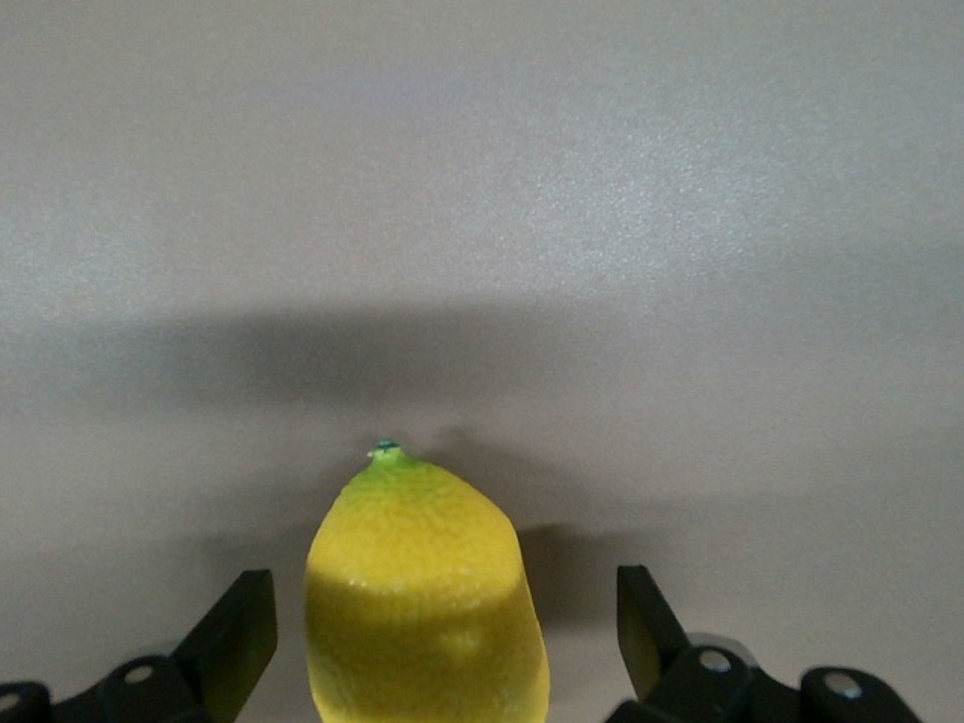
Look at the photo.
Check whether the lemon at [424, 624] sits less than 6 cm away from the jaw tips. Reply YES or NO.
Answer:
YES
